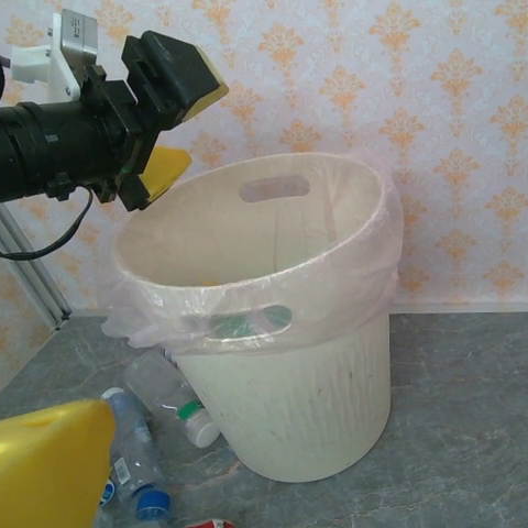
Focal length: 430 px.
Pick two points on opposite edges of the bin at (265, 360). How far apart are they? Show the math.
Real size ≈ 26.4 cm
Edges: (101, 302), (388, 324)
Apparent size = √((388 - 101)² + (324 - 302)²) = 288 px
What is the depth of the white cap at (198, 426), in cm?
52.8
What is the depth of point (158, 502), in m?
0.452
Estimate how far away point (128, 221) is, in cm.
42.6
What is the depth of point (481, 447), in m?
0.487
